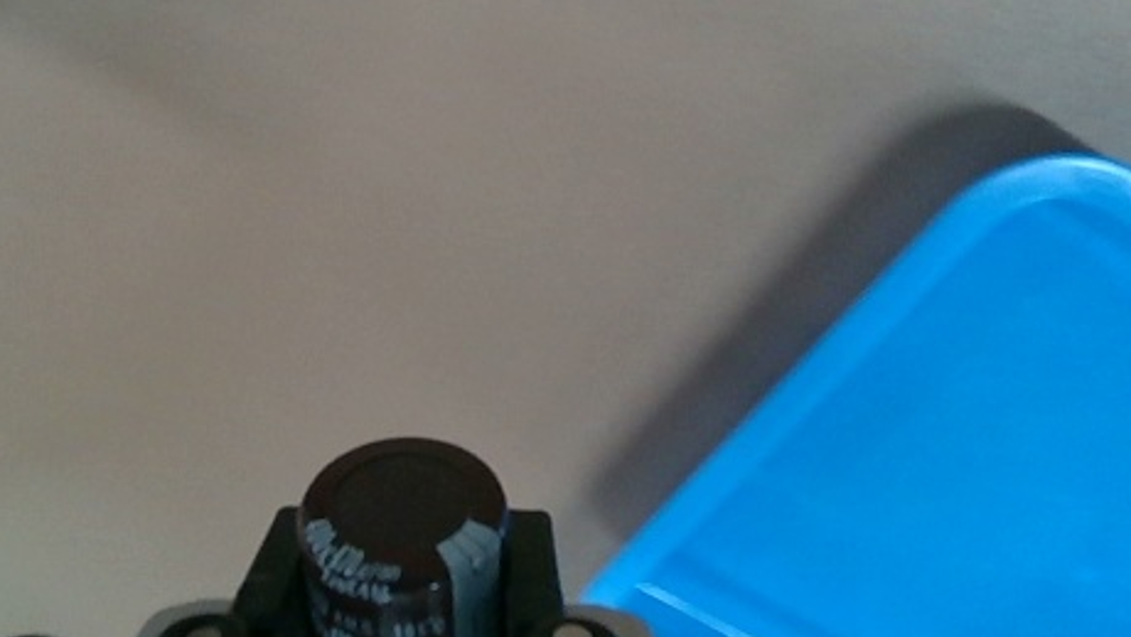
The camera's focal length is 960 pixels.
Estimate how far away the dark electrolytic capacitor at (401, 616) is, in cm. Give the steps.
Physical size: about 2.8 cm
Opposite edges: (310, 629), (502, 602)
Size in pixels = sqrt((502 - 310)^2 + (629 - 602)^2) = 194 px
Depth = focal length * physical size / size in pixels = 960 * 2.8 / 194 = 13.9 cm
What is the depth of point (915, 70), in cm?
29.3
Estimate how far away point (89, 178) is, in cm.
34.6
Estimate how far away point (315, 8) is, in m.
0.308
